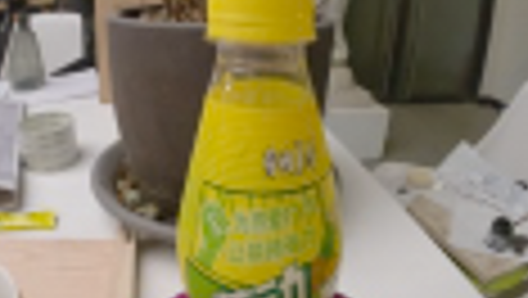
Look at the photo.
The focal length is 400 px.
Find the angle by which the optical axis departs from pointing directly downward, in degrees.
65

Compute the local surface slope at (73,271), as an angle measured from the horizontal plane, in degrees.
0

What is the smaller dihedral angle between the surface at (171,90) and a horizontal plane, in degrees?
88

